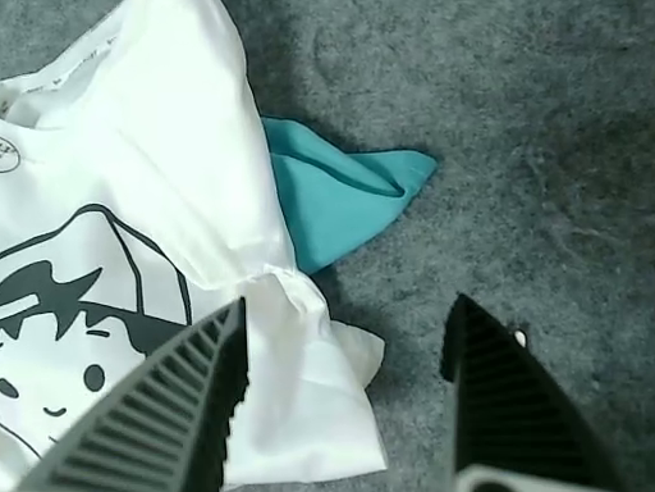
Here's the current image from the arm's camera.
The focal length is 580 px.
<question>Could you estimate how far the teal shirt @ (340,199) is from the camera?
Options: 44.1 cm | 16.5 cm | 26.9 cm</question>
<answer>26.9 cm</answer>
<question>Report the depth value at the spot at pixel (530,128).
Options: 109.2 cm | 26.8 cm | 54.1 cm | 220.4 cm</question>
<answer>26.8 cm</answer>
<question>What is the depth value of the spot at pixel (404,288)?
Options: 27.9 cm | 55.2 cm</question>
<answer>27.9 cm</answer>
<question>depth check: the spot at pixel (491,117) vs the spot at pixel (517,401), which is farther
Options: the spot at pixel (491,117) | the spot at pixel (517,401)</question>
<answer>the spot at pixel (491,117)</answer>
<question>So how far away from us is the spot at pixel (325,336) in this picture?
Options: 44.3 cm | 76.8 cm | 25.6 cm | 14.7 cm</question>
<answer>25.6 cm</answer>
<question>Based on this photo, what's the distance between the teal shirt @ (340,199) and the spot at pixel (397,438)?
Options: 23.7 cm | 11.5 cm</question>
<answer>11.5 cm</answer>
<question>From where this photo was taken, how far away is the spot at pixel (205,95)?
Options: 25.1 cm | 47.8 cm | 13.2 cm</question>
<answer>25.1 cm</answer>
